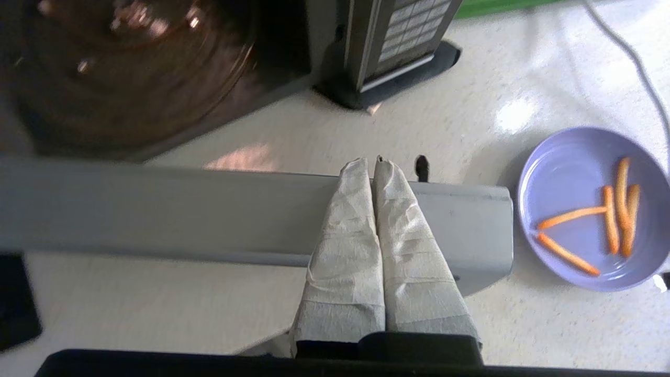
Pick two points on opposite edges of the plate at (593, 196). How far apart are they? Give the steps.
Physical size ≈ 19.6 cm
Endpoints: (593, 128), (593, 289)
Size in the image = 289 - 128 = 161 px
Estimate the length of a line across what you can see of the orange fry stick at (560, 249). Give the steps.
Physical size ≈ 8.6 cm
Endpoints: (538, 235), (598, 275)
Size in the image = √((598 - 538)² + (275 - 235)²) = 72 px
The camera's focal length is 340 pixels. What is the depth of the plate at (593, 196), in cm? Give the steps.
Depth = focal length × physical size / size in the image = 340 × 19.6 / 161 = 41.4 cm
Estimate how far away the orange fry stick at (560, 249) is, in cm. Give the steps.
Depth = focal length × physical size / size in the image = 340 × 8.6 / 72 = 40.6 cm
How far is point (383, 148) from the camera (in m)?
0.41
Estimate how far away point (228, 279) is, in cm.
38.9
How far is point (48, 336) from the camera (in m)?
0.37
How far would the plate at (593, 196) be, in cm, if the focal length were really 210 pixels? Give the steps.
Depth = focal length × physical size / size in the image = 210 × 19.6 / 161 = 25.6 cm
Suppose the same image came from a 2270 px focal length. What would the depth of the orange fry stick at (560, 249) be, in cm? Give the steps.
Depth = focal length × physical size / size in the image = 2270 × 8.6 / 72 = 271.1 cm
